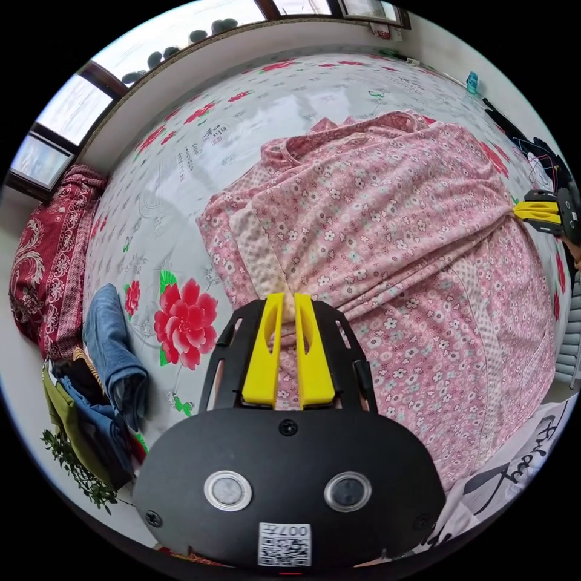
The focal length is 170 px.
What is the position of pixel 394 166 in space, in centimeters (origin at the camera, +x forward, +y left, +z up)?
(15.0, -12.4, 15.8)

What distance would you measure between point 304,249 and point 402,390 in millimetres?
180

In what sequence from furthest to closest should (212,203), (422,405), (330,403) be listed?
(212,203) → (422,405) → (330,403)

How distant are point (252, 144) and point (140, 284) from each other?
0.342m

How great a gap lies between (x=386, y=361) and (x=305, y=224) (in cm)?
16.3

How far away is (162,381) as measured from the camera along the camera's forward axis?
21.7cm

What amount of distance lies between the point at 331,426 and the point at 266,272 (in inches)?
5.84

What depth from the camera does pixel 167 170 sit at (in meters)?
0.297

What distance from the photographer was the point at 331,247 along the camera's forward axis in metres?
0.163

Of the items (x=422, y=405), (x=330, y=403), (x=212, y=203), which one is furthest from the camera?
(x=212, y=203)

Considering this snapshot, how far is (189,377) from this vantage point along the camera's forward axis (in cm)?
20.5

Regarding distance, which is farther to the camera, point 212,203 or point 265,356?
point 212,203

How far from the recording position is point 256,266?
175mm

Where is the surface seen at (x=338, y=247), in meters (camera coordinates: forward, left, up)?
(0.163, -0.045, 0.048)

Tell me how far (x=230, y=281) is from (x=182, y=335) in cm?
12.3

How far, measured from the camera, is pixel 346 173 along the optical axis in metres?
0.162

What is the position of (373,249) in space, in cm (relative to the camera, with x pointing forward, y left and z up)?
(15.5, -8.0, 4.7)

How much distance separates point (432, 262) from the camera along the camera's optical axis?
0.138m

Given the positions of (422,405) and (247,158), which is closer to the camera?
(422,405)

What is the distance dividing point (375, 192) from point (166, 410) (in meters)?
0.453

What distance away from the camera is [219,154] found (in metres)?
0.251

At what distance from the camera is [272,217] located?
178mm

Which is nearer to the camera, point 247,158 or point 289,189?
point 289,189
